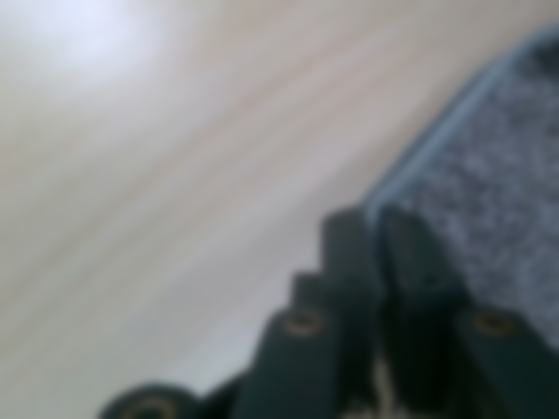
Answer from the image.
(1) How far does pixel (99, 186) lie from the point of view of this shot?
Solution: Approx. 0.159 meters.
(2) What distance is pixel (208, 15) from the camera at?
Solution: Approx. 0.202 meters.
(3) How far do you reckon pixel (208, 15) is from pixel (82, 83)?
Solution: Approx. 0.059 meters.
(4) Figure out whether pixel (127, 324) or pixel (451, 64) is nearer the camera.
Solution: Pixel (127, 324).
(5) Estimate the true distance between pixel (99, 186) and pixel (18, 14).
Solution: Approx. 0.094 meters.
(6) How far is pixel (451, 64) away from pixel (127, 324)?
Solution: Approx. 0.157 meters.
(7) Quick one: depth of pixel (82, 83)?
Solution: Approx. 0.181 meters.
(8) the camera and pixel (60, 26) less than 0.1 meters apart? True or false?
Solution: False.
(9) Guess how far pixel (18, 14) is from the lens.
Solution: Approx. 0.200 meters.
